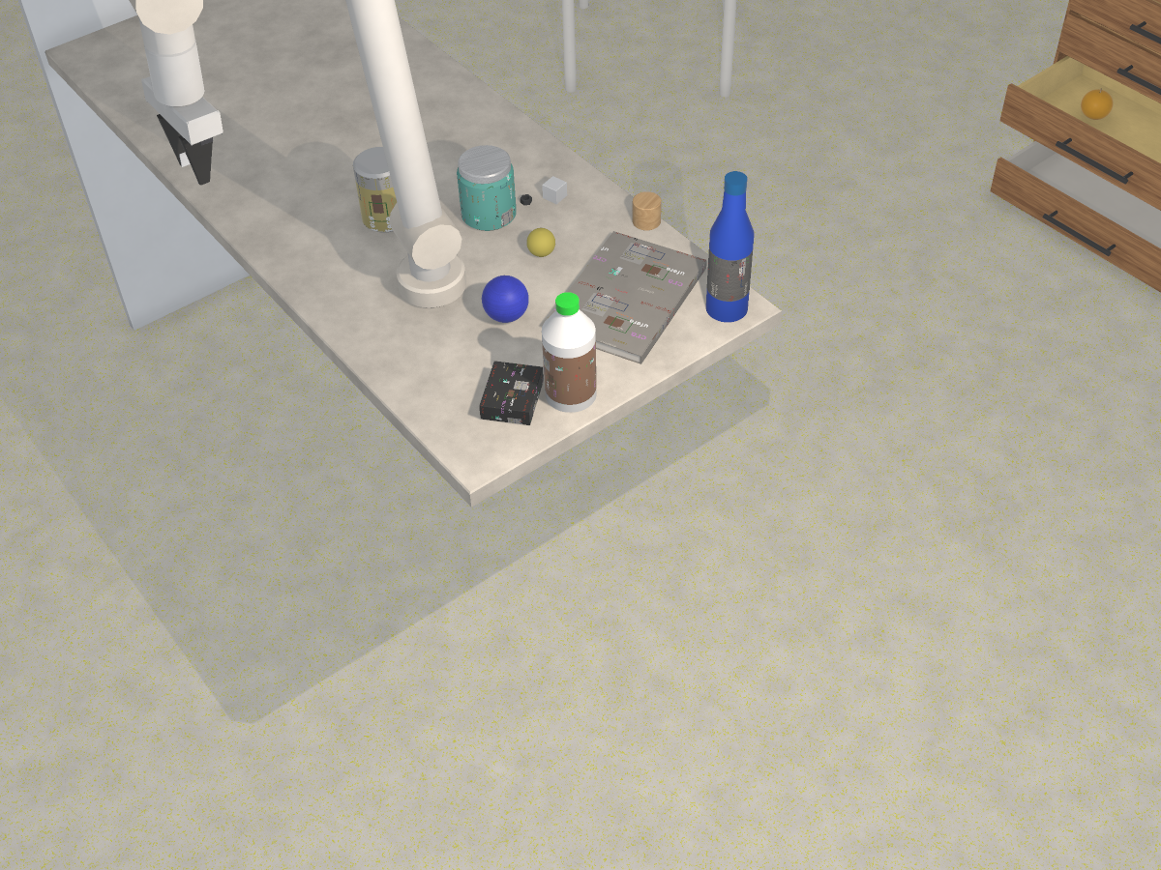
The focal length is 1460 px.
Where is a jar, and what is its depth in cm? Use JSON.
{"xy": [486, 188], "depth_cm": 214.9}
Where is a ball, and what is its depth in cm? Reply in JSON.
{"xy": [541, 242], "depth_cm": 214.1}
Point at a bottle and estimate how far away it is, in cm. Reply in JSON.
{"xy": [730, 254], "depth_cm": 197.6}
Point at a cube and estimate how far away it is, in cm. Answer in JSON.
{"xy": [554, 189], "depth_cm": 223.6}
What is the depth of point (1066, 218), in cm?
316.2
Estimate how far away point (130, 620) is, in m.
2.57
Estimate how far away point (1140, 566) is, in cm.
259.7
